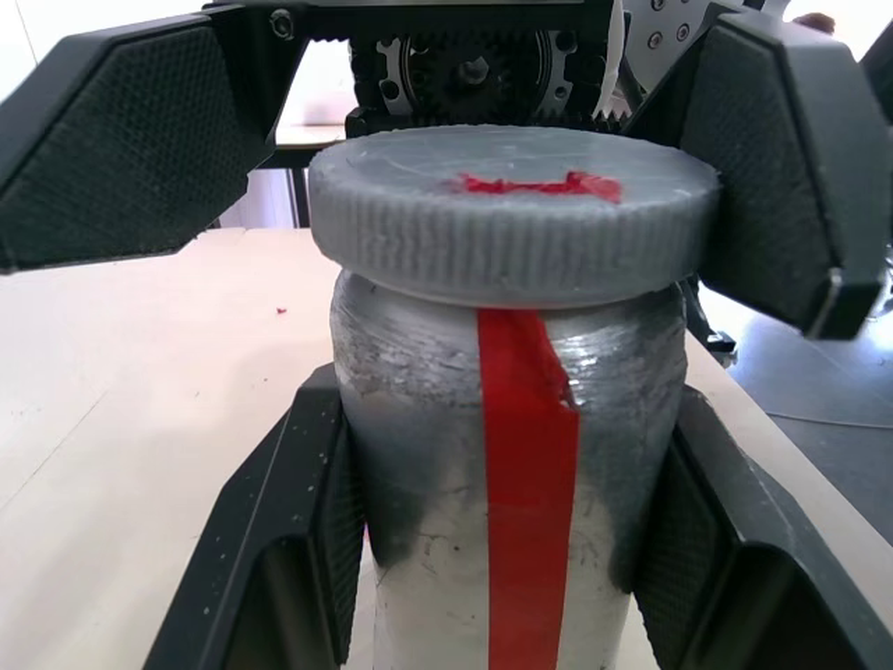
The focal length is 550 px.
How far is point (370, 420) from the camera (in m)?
0.066
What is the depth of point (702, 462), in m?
0.064
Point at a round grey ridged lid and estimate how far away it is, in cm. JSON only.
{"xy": [395, 219], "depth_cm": 5.4}
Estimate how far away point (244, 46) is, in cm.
8.6
